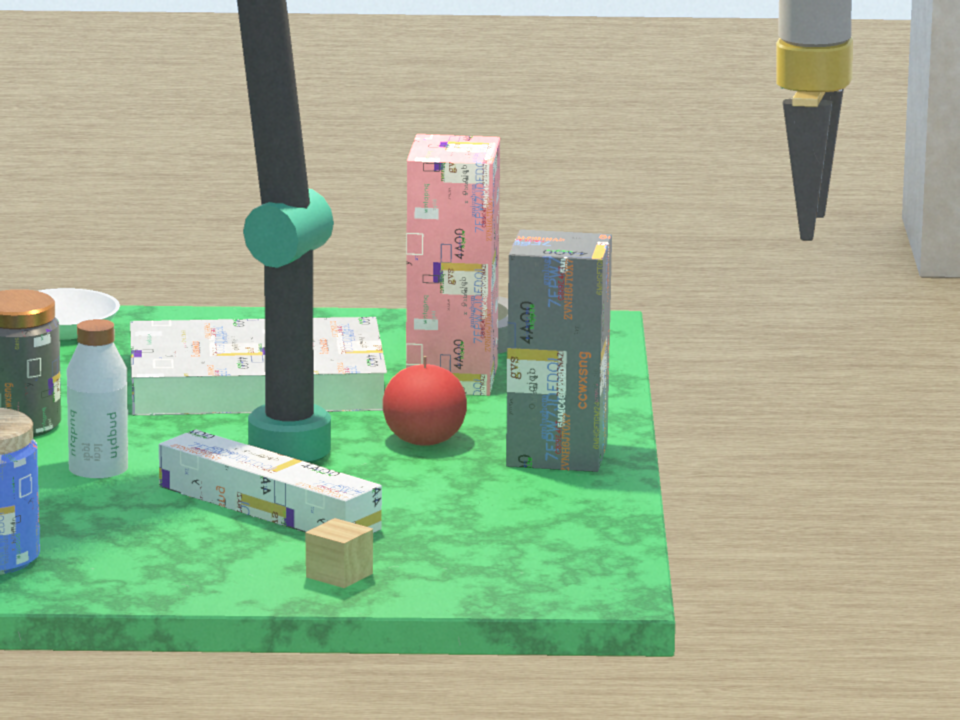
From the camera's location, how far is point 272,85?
11.261 feet

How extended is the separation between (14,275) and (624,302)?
3.071 feet

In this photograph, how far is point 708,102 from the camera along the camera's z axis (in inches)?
295.54

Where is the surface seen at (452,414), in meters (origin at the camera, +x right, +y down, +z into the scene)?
(-0.023, 0.045, 3.542)

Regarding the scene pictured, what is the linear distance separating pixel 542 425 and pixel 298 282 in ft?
0.76

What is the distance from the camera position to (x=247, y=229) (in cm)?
347.0

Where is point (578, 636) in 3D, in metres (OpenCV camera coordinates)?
(0.074, 0.208, 3.223)

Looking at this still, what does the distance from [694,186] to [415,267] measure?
340.9 centimetres

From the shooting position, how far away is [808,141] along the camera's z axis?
3188 millimetres

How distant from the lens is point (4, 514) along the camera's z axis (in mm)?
3271

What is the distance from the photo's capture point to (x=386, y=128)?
7332mm

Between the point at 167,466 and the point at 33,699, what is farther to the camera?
the point at 33,699

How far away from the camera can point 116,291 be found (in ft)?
21.28

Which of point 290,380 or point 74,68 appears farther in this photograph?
point 74,68

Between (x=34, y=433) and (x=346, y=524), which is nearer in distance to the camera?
(x=346, y=524)

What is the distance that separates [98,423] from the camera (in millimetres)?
3474

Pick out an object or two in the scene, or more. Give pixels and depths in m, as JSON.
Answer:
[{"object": "book", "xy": [236, 366], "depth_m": 3.647}]

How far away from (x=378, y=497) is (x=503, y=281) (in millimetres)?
3186
